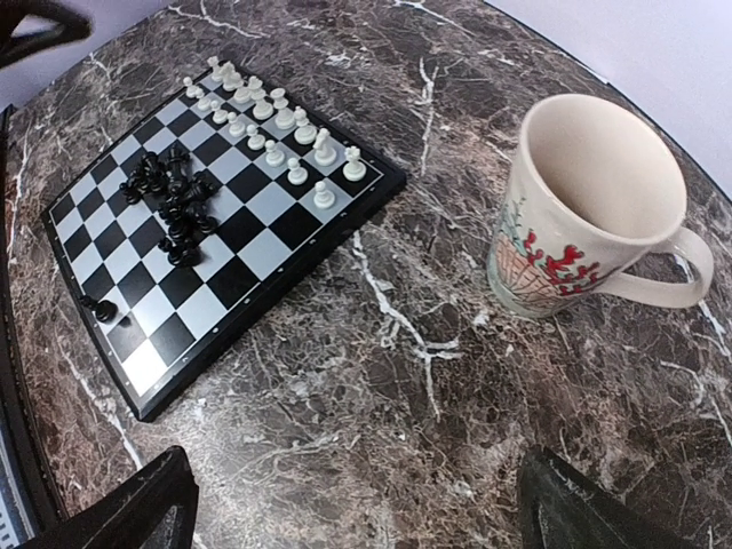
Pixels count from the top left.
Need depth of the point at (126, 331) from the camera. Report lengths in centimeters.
approximately 27.4 centimeters

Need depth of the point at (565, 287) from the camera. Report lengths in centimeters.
approximately 19.8 centimeters

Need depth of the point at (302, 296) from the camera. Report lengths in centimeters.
approximately 29.1 centimeters

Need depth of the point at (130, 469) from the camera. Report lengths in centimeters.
approximately 24.6 centimeters

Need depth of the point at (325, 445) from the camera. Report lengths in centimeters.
approximately 24.7 centimeters

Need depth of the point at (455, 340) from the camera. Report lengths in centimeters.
approximately 26.7 centimeters

